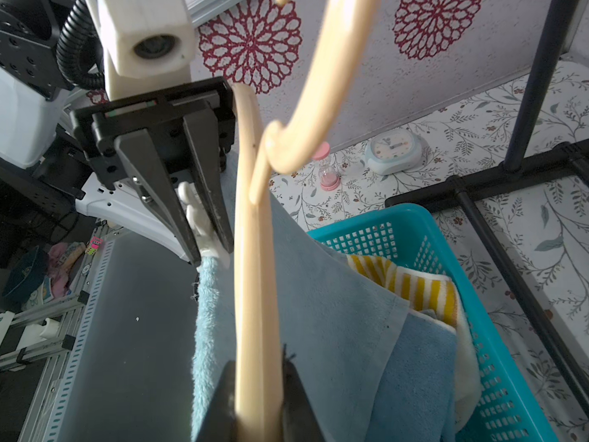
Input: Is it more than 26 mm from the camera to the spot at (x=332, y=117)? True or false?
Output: True.
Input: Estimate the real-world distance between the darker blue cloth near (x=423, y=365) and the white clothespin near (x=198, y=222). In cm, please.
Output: It's about 28.6 cm.
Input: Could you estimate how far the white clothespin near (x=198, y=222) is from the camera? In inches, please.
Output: That's 6.3 in.
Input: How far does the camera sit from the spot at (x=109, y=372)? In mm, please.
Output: 574 mm.
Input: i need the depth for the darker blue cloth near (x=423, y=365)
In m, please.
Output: It's roughly 0.319 m from the lens.
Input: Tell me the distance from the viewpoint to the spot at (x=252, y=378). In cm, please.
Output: Depth: 7.3 cm.
